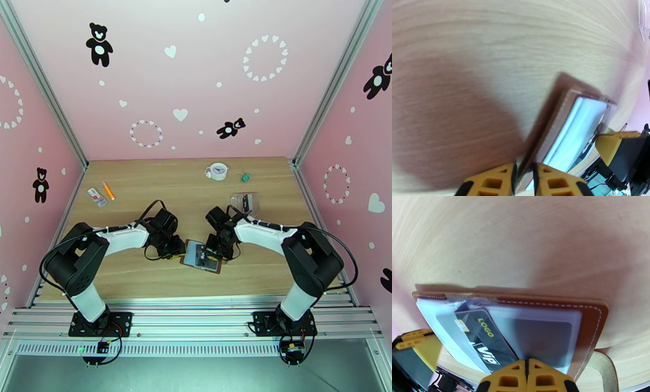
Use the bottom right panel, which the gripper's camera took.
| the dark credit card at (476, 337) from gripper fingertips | 0.04 m |
